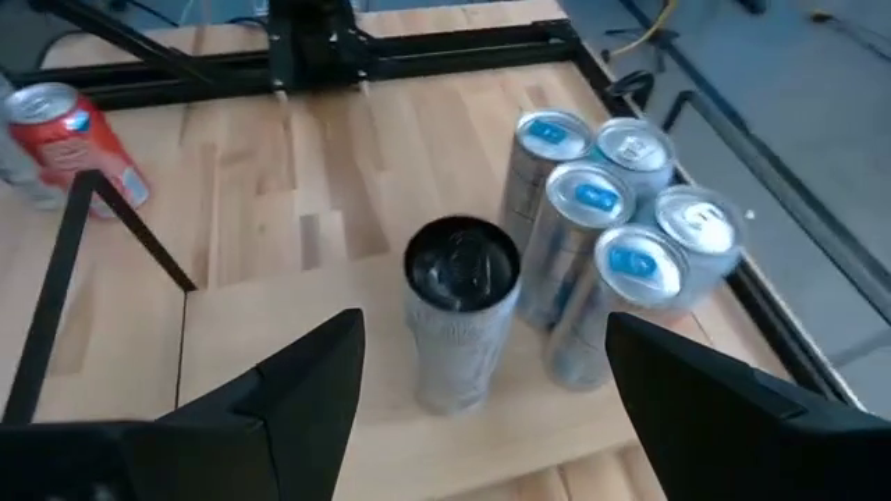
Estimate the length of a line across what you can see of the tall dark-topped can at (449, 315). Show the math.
Real size: about 5.0 cm
Edges: (407, 315), (513, 315)
Size in the image = 513 - 407 = 106 px
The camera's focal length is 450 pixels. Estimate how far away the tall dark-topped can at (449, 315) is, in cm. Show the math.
Distance = focal length * real size / size in the image = 450 * 5.0 / 106 = 21.2 cm
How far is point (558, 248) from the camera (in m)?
0.278
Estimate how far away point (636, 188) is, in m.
0.303
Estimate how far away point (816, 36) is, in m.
2.468
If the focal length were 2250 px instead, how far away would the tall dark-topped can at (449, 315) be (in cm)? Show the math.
Distance = focal length * real size / size in the image = 2250 * 5.0 / 106 = 106.1 cm
